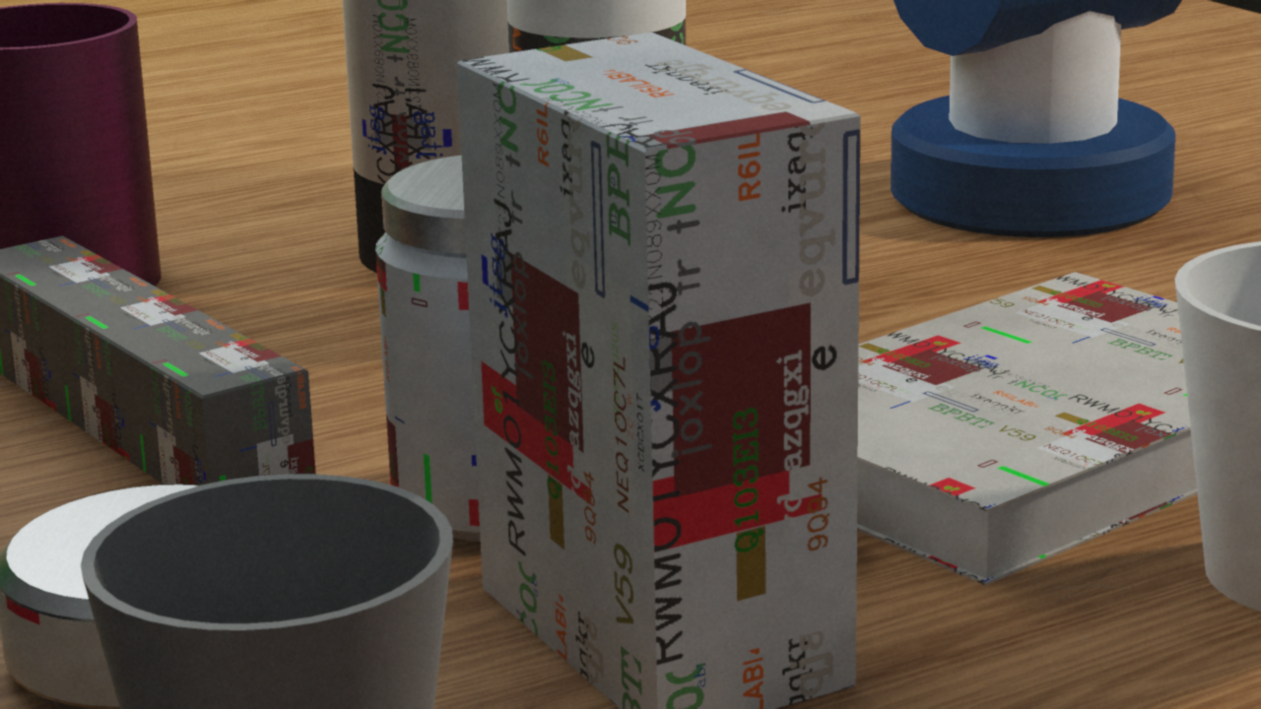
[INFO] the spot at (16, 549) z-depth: 69.8cm
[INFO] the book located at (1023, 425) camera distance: 79.2cm
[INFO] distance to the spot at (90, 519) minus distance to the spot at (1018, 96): -34.2cm
